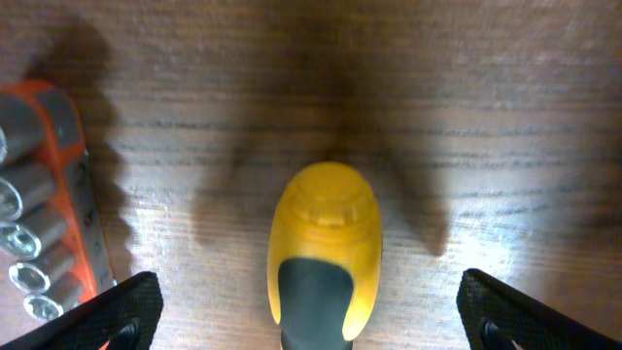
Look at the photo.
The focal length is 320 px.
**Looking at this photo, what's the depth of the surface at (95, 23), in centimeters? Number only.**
7.9

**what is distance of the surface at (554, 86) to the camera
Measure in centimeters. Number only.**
8.0

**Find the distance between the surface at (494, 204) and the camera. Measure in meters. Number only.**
0.095

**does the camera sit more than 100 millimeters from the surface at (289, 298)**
no

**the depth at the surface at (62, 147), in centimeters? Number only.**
8.5

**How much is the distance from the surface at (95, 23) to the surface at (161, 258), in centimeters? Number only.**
7.5

